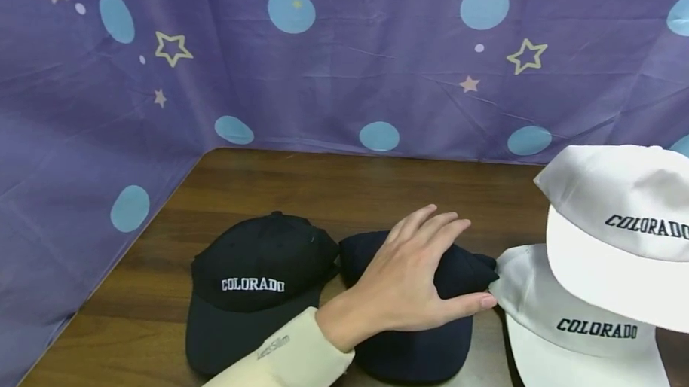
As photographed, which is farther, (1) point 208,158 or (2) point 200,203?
(1) point 208,158

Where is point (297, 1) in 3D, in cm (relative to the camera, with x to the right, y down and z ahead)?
(-7.1, -32.3, 52.6)

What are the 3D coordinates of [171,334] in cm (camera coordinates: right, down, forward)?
(-22.7, 20.6, 51.9)

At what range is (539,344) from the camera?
43.0cm

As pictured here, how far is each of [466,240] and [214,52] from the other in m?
0.567

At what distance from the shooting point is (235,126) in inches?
30.39

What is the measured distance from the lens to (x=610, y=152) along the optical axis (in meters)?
0.361

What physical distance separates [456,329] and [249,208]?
0.405 m

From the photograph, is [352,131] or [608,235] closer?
[608,235]

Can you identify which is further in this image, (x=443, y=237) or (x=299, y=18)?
(x=299, y=18)

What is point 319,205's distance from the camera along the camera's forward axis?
65.8 cm

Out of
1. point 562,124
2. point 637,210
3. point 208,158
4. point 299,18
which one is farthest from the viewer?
point 208,158

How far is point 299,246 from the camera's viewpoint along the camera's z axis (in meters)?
0.484

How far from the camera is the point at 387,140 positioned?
29.38 inches

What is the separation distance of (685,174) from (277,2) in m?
0.576

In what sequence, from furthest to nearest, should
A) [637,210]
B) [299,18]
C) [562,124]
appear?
[562,124]
[299,18]
[637,210]

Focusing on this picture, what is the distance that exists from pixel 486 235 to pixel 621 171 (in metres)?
0.273

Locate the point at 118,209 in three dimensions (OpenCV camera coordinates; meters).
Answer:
(-0.347, 0.025, 0.594)

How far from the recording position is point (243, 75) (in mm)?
665

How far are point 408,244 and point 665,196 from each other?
274 mm

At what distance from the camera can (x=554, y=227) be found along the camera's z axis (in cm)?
41.8

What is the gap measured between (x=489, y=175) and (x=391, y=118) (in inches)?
9.93

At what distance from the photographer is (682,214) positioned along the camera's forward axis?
352 mm
